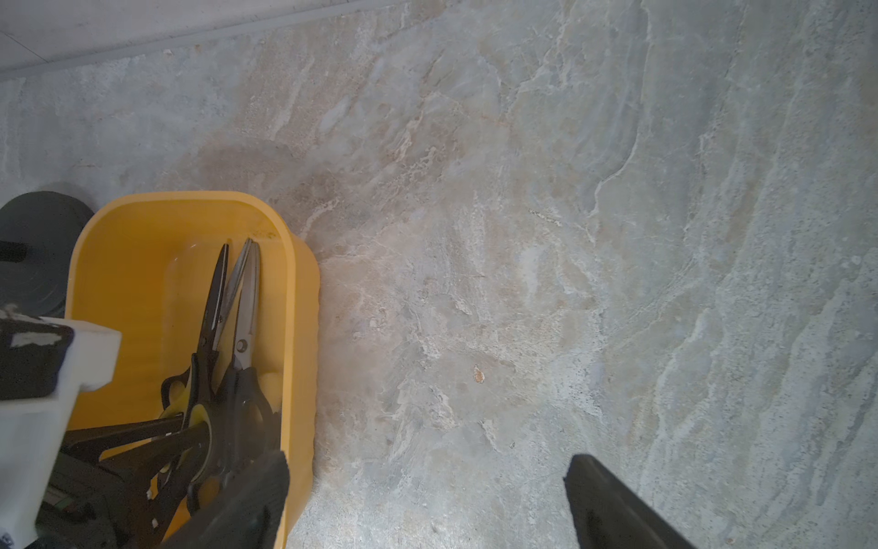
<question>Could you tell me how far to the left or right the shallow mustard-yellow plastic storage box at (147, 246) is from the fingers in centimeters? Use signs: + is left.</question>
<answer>+22.8</answer>
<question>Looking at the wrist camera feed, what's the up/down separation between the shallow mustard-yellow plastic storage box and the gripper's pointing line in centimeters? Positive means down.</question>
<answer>-0.6</answer>
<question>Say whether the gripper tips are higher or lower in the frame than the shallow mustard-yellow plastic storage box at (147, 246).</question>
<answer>lower</answer>
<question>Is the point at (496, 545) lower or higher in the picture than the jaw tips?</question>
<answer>lower</answer>
